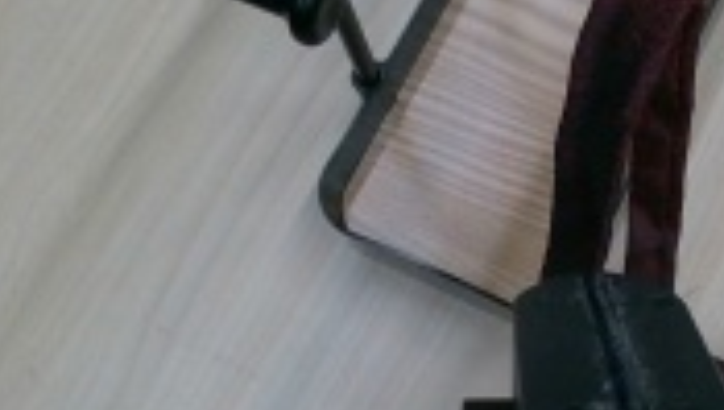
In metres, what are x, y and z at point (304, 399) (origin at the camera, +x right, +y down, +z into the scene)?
(-0.020, 0.070, 0.326)

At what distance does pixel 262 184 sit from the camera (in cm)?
35.9

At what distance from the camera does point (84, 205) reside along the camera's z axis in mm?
375

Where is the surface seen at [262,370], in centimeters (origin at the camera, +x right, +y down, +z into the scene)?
(-3.5, 6.1, 33.4)

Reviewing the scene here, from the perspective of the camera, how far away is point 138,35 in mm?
396

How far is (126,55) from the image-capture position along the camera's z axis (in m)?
0.394

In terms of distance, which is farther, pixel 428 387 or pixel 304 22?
pixel 428 387

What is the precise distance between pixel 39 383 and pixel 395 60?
17.9 cm

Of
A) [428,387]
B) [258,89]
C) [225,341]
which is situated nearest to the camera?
[428,387]

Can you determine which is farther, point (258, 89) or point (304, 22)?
point (258, 89)

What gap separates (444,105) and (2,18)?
19.8cm

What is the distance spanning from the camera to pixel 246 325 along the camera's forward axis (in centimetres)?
34.1

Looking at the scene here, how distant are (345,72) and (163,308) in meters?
0.115

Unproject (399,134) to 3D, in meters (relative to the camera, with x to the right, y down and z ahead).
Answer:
(0.015, -0.025, 0.341)

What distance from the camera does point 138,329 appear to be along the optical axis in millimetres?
351

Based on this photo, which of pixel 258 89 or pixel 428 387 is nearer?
pixel 428 387

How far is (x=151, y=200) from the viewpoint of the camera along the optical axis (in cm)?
36.8

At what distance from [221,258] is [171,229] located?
0.024 metres

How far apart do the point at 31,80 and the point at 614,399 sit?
361mm

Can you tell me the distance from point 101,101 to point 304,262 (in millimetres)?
112

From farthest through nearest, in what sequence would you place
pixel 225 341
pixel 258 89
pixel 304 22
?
pixel 258 89
pixel 225 341
pixel 304 22

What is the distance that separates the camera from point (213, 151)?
369 millimetres

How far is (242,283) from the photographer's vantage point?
0.347 metres
